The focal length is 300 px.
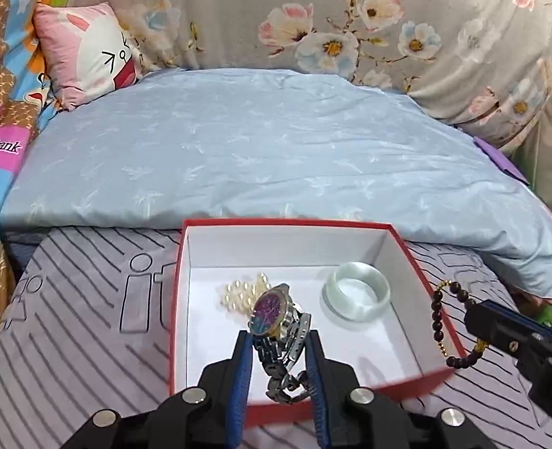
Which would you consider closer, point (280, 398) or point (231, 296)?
point (280, 398)

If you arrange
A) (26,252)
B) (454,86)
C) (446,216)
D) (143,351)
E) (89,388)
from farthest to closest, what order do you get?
(454,86) → (446,216) → (26,252) → (143,351) → (89,388)

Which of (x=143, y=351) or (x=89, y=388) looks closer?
(x=89, y=388)

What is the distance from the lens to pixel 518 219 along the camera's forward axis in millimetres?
524

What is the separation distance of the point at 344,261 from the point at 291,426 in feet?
0.67

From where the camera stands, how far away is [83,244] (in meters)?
0.33

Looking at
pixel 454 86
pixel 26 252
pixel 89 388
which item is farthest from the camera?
pixel 454 86

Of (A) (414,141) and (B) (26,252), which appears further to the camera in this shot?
(A) (414,141)

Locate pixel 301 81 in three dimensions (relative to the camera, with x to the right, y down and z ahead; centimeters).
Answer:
(8.4, -49.3, 94.6)

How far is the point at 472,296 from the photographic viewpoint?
33.4 centimetres

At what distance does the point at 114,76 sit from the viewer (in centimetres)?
74.8

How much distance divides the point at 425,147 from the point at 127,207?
0.71 m

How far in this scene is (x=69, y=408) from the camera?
173mm

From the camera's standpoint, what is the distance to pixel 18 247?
33.5cm

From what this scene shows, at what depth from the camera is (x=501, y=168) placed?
79.5 cm

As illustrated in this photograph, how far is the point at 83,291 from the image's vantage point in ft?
0.89

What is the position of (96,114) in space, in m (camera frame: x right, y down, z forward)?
(-0.428, -0.278, 0.601)

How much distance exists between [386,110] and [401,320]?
0.81 metres

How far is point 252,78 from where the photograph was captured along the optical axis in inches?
36.14

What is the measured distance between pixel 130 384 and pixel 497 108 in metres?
1.36

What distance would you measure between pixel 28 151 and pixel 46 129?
123 mm

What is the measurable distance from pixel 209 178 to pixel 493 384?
44.7 centimetres

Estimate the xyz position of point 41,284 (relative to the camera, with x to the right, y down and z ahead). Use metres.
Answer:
(-0.274, 0.060, 0.267)
